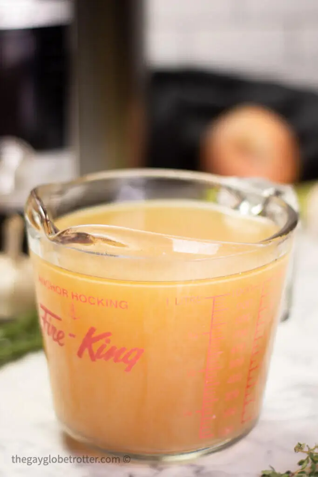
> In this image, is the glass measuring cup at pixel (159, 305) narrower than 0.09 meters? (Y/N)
N
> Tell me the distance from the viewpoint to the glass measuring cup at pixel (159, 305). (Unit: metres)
0.464
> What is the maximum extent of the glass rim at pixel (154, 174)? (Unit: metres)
0.159
